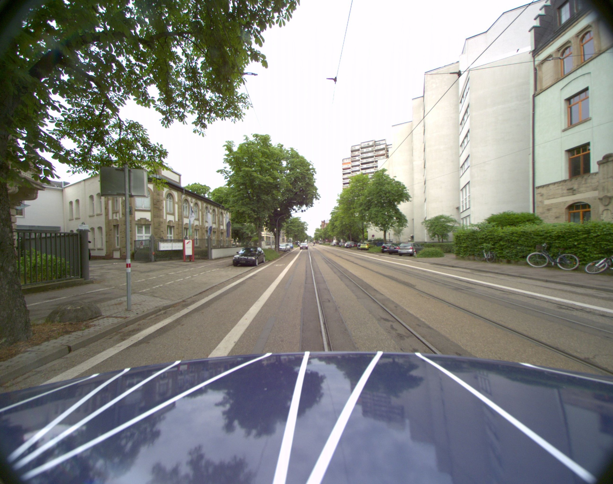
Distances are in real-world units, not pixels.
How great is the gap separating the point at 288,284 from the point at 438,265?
1108cm

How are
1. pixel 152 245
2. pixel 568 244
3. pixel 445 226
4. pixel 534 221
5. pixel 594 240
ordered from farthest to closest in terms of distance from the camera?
pixel 445 226
pixel 152 245
pixel 534 221
pixel 568 244
pixel 594 240

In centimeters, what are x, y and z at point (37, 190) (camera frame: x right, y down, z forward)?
(-483, -96, 384)

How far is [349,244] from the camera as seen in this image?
167 feet

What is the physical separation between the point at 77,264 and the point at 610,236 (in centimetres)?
2012

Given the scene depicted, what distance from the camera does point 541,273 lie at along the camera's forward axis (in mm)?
9551

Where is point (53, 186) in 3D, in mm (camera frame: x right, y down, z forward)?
(-4490, -1024, 3803)

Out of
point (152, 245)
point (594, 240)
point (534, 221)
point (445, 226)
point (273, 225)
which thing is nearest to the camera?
point (594, 240)

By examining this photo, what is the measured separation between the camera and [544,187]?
51.6 ft

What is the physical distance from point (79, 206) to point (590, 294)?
135ft

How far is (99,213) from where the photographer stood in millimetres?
23097

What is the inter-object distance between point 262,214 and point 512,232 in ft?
57.8

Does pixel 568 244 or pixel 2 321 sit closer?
pixel 2 321

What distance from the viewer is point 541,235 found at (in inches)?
409

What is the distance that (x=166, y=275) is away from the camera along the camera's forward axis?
1124 cm

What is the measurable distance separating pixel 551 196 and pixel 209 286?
2291cm

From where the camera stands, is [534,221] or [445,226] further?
[445,226]

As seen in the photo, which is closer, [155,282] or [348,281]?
[348,281]

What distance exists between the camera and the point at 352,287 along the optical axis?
757 cm

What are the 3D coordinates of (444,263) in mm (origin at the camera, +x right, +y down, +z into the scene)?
(9181, 1308, 14480)

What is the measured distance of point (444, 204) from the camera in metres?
30.1

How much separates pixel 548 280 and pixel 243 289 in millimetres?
11651

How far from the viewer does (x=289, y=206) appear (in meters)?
31.5
